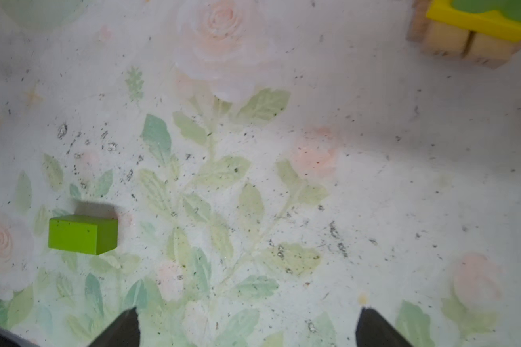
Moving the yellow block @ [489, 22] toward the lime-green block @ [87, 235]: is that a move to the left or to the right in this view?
left
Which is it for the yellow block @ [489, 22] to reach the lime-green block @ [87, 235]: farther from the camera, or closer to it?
farther
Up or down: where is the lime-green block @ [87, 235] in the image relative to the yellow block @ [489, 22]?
down
